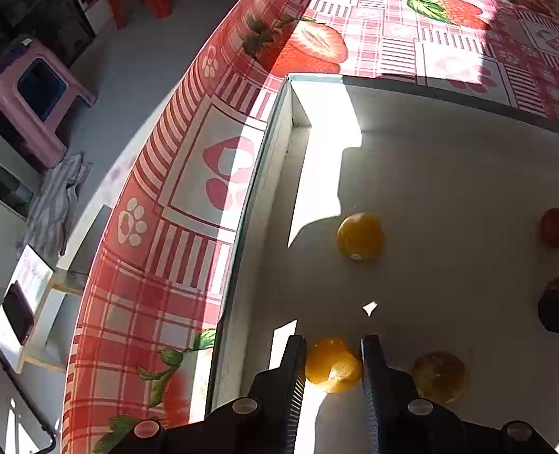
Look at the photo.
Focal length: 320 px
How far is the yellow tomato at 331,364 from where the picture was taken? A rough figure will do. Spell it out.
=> Eleven centimetres
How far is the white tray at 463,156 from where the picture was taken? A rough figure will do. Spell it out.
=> Fifteen centimetres
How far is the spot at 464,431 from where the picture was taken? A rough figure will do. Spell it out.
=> Six centimetres
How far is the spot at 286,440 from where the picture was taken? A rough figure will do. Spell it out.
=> Seven centimetres
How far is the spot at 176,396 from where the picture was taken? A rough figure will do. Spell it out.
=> Twelve centimetres
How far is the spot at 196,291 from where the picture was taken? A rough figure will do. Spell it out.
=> Fourteen centimetres
